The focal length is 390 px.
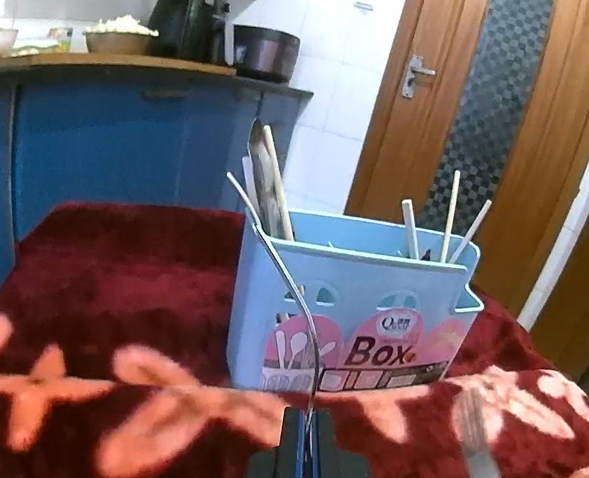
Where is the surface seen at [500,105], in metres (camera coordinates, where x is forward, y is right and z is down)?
(1.309, 0.768, -0.552)

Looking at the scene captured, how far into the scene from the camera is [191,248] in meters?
0.418

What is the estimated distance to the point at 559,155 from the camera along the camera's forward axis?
1262 millimetres

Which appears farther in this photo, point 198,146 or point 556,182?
point 556,182

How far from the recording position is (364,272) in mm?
229

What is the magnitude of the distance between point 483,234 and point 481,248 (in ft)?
0.191

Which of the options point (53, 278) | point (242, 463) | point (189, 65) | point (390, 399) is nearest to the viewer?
point (242, 463)

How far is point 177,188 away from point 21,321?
0.733m

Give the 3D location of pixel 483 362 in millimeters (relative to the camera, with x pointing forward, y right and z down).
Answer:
(367, 200, 124)

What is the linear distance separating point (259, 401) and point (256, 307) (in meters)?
0.063

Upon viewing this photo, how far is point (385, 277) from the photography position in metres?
0.234

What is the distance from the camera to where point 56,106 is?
20.40 inches

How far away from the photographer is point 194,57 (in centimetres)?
108.9

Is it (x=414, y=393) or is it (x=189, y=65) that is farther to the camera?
(x=189, y=65)

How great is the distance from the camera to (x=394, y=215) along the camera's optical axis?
1.572 metres

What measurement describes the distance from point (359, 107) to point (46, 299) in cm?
142.1

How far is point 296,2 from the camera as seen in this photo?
1437mm
